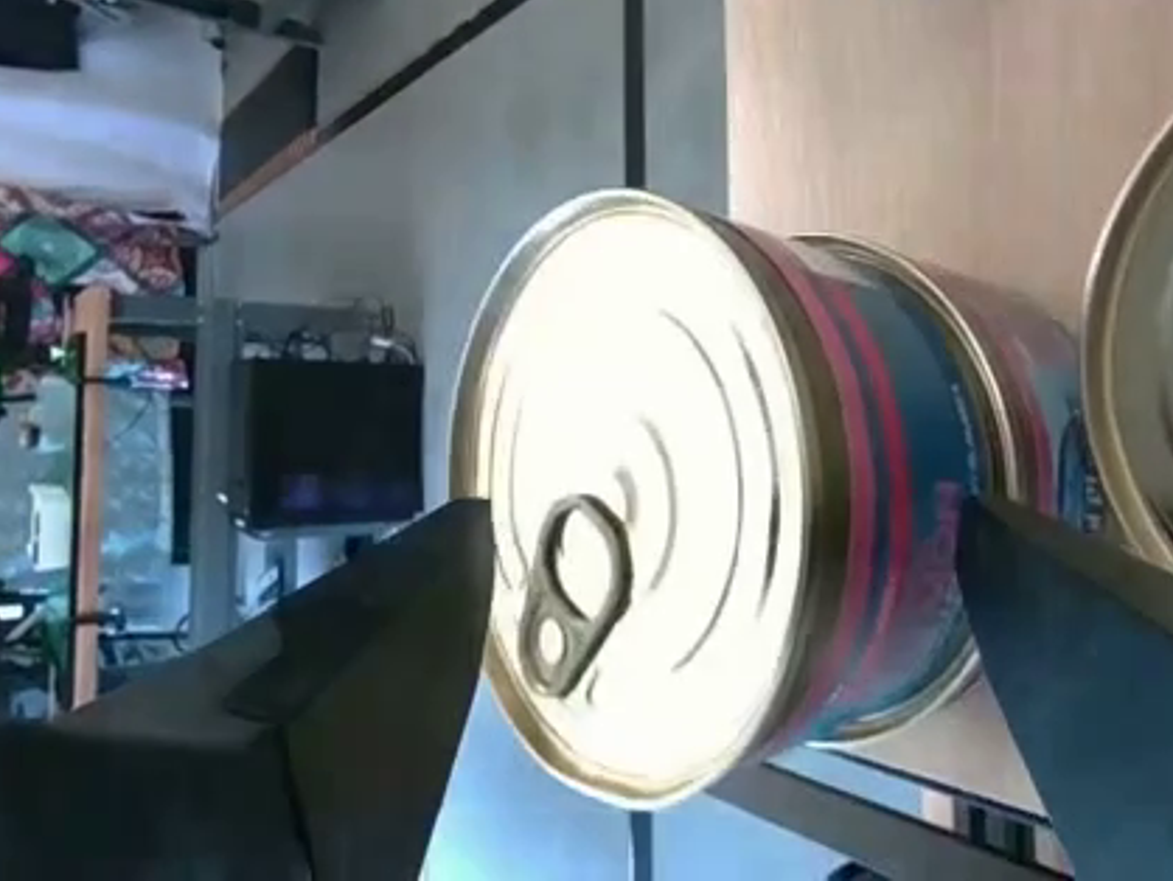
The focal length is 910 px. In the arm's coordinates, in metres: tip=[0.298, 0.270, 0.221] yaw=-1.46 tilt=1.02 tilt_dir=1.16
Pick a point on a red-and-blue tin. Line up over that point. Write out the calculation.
Red-and-blue tin: pixel (733, 531)
Going straight down, the gripper lands at: (738, 541)
Error right in the picture ≈ 0.002 m
Error up in the picture ≈ 0.001 m
Picture right, in the arm's axes = (cos(yaw), sin(yaw)) = (cos(-1.46), sin(-1.46)) = (0.111, -0.994)
Picture up, in the arm's axes = (-sin(yaw), cos(yaw)) = (0.994, 0.111)
Move = error right × picture right + error up × picture up = 0.002 × (0.111, -0.994) + 0.001 × (0.994, 0.111) = (0.001, -0.002) m
Target = tip + move = (0.298, 0.270) + (0.001, -0.002) = (0.299, 0.268) m
Distance to move = √(0.001² + (-0.002)²) = 0.002 m
Lined up before the move (within 0.02 m)? 0.002 < 0.02, so yes
